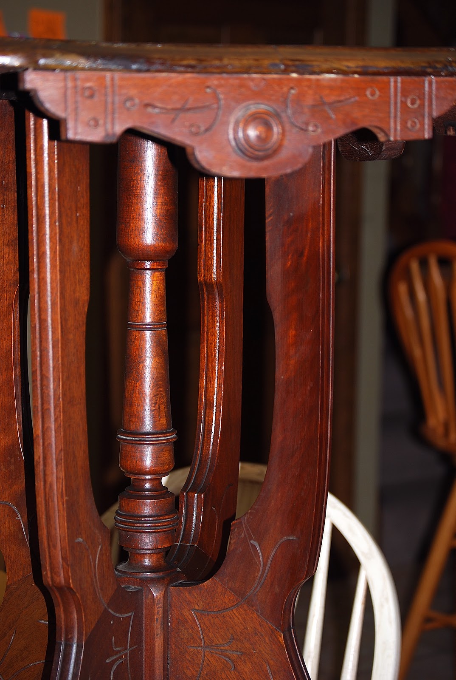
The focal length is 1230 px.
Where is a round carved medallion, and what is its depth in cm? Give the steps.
Pixel: (255, 131)
Edge pixels: (255, 159), (256, 104)
Size in the image = √((256 − 255)² + (159 − 104)²) = 55 px
Actual size ≈ 4.2 cm
Depth = focal length × actual size ÷ size in the image = 1230 × 4.2 ÷ 55 = 93.9 cm
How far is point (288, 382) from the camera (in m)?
1.077
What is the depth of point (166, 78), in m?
0.924
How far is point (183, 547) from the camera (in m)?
1.210
